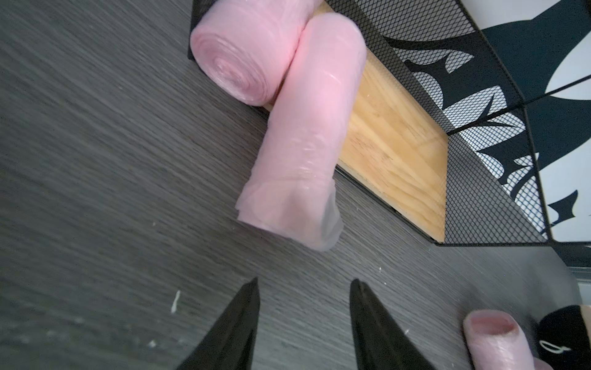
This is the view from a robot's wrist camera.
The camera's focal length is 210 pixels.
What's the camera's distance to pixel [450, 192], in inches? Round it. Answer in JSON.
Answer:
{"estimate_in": 10}
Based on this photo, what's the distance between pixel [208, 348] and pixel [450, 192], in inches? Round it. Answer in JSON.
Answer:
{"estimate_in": 11}
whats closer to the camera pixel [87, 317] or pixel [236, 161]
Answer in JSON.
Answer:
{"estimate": "pixel [87, 317]"}
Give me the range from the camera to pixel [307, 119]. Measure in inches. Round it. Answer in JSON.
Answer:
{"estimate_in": 5}
